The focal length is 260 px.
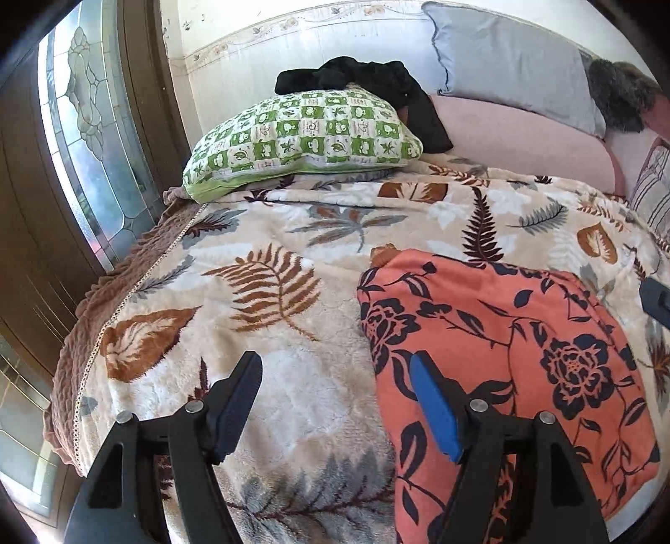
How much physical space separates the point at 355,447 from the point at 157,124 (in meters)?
1.142

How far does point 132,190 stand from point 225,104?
506 millimetres

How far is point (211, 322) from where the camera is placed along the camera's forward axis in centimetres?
23.9

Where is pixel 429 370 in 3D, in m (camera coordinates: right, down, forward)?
(0.039, 0.034, 0.097)

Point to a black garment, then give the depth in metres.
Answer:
[377,83], 0.478 metres

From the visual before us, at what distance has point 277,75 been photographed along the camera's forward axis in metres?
0.683

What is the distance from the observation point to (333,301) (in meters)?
0.251

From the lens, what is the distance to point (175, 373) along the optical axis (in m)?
0.200

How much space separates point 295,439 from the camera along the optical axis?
0.503ft

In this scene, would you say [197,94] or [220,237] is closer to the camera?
[220,237]

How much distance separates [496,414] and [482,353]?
73 mm

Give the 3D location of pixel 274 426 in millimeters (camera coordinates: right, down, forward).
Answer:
(-42, 99, 161)

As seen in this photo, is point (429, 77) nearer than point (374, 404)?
No

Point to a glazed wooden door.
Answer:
(83, 147)

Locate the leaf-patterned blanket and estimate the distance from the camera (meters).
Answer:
(268,293), 0.271 meters

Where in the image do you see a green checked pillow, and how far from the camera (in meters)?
(301,138), 0.419 meters

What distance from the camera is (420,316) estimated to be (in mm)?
165

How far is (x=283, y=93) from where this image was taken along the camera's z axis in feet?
1.547

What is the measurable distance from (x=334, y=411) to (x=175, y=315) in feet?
0.701

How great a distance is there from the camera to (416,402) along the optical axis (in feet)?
0.389

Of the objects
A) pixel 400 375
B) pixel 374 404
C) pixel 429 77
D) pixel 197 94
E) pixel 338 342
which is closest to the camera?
pixel 400 375
